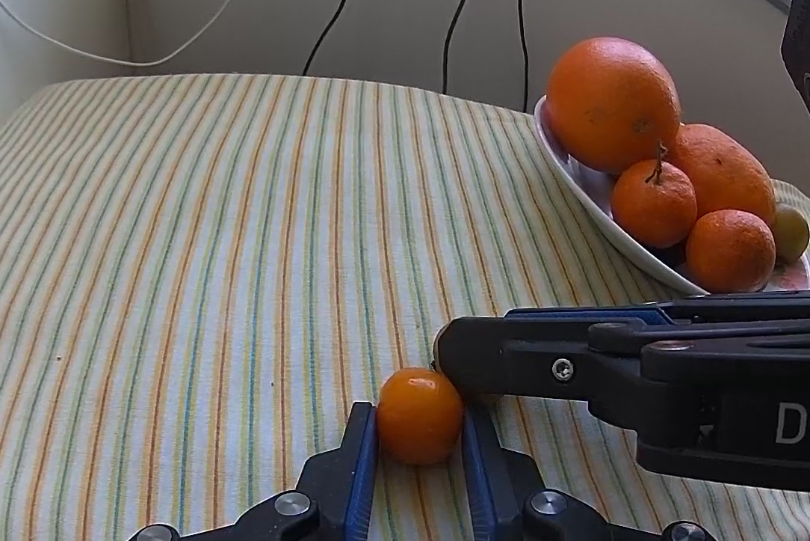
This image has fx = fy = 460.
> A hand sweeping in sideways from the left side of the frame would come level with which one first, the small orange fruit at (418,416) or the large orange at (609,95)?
The small orange fruit.
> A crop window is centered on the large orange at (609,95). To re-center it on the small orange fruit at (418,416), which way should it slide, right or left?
Left.
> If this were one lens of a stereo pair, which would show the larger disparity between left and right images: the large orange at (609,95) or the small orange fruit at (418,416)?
The small orange fruit.
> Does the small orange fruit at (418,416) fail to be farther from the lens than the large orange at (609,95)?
Yes.
